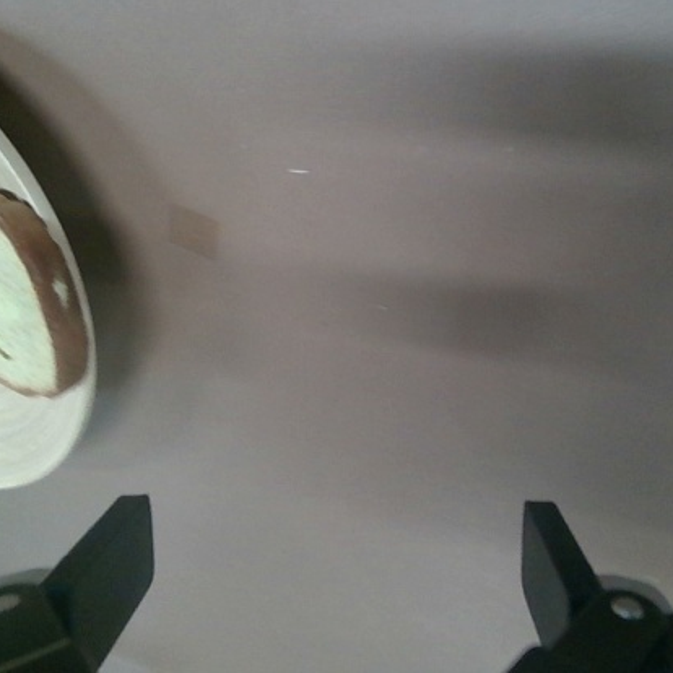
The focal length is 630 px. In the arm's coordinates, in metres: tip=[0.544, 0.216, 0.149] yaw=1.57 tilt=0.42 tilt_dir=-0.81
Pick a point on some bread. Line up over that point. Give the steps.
Bread: pixel (2, 298)
Where the gripper would land: (456, 292)
Error right in the image ≈ -0.216 m
Error up in the image ≈ -0.006 m
Image right, in the arm's axes = (cos(yaw), sin(yaw)) = (cos(1.57), sin(1.57)) = (0.001, 1.000)
Image up, in the arm's axes = (-sin(yaw), cos(yaw)) = (-1.000, 0.001)
Move = error right × image right + error up × image up = -0.216 × (0.001, 1.000) + (-0.006) × (-1.000, 0.001) = (0.006, -0.216) m
New position = tip + move = (0.544, 0.216) + (0.006, -0.216) = (0.550, 0.000) m
Distance to move = √(0.006² + (-0.216)²) = 0.216 m
Lined up already (within 0.02 m)? 0.216 ≥ 0.02, so no
